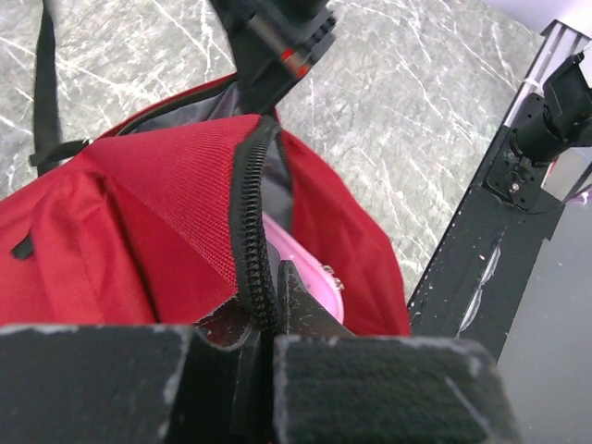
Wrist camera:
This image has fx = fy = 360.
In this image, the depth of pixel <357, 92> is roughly 51.6 cm.
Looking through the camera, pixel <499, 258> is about 45.4 cm away.
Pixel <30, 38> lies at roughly 47.3 cm from the camera.
